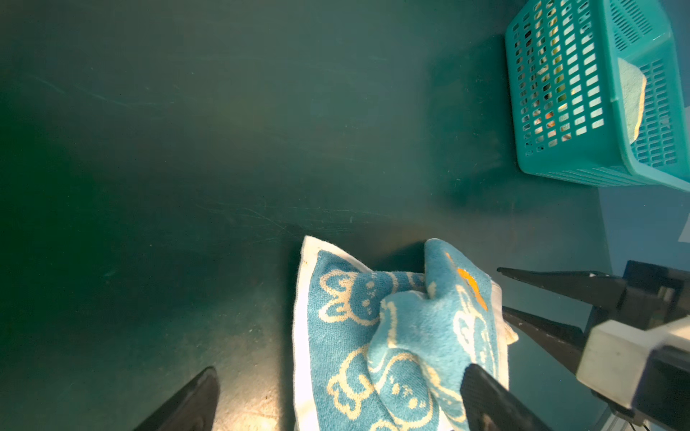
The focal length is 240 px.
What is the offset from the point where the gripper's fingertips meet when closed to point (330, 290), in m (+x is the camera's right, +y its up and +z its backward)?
(-0.008, 0.010, -0.080)

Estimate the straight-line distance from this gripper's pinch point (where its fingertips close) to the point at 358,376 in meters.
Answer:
0.09

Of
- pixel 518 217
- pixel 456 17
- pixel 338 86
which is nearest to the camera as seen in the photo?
pixel 338 86

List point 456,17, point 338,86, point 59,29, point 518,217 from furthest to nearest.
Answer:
1. point 518,217
2. point 456,17
3. point 338,86
4. point 59,29

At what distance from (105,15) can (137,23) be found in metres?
0.01

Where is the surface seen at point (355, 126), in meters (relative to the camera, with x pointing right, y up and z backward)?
(0.012, 0.080, -0.203)

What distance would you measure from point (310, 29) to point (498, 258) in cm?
29.3

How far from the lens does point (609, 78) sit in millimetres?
222

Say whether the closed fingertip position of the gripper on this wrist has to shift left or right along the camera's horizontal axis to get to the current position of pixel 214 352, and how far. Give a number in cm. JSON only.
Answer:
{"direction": "left", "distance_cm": 7.4}

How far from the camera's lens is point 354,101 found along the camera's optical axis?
0.20 m

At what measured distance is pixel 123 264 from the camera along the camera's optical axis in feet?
0.41

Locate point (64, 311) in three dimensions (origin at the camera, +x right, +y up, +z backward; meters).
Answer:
(-0.132, -0.036, -0.114)

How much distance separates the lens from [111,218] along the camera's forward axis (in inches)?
4.92

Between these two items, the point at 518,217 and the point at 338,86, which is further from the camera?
the point at 518,217

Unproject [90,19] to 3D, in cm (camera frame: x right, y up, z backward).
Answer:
(-13.2, 10.3, -12.7)

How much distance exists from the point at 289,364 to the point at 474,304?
0.448 ft

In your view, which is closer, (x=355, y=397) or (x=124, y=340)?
(x=124, y=340)

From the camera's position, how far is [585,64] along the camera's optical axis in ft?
0.78

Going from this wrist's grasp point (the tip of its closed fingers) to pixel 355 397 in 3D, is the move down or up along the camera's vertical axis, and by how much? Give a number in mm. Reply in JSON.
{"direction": "down", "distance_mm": 59}

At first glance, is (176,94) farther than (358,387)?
No

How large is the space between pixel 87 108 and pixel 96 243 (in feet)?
0.21

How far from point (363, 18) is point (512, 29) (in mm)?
226

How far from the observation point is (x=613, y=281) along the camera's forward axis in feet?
0.56

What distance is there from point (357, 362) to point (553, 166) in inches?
12.07

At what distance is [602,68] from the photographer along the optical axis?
0.744 feet

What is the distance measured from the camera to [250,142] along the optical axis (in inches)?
6.34

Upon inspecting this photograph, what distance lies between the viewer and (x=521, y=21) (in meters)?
0.29
